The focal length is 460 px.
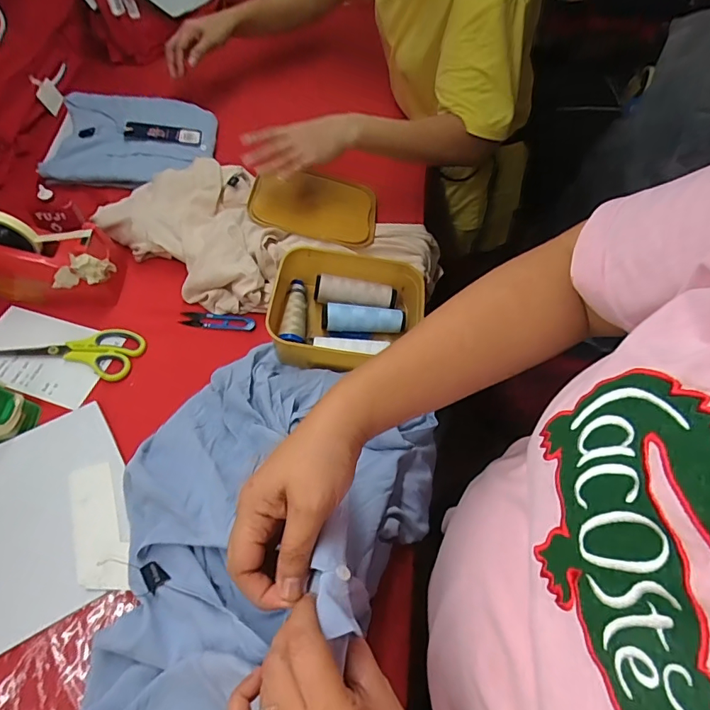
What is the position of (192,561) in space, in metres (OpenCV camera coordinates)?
(-0.163, 0.207, 0.462)

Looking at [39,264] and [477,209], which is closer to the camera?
[39,264]

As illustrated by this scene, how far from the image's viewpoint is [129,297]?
645 millimetres

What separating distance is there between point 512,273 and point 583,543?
0.217 metres

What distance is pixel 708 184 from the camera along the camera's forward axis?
0.268 m

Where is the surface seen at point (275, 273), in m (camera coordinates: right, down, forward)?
(-0.113, -0.116, 0.662)

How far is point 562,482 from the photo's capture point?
0.759 feet

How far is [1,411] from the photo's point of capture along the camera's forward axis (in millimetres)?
496

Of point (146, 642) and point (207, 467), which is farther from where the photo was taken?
point (207, 467)

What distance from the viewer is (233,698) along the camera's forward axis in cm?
27.9

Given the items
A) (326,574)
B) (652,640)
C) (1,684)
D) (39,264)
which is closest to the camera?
(652,640)

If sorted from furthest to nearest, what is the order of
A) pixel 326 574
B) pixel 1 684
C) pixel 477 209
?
pixel 477 209 > pixel 1 684 > pixel 326 574

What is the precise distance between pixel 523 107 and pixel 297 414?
0.811 m

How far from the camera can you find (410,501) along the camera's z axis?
1.763 feet

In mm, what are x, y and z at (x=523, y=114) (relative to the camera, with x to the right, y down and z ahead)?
(344, -492, 955)

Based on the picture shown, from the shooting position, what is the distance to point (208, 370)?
610mm

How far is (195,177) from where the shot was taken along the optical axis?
2.364 feet

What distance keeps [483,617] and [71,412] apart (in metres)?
0.492

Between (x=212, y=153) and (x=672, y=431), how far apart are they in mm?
791

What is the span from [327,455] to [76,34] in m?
1.001

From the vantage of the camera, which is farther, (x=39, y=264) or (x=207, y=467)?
(x=39, y=264)

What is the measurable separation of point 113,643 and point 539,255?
505 mm

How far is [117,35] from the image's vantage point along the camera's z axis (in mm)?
885
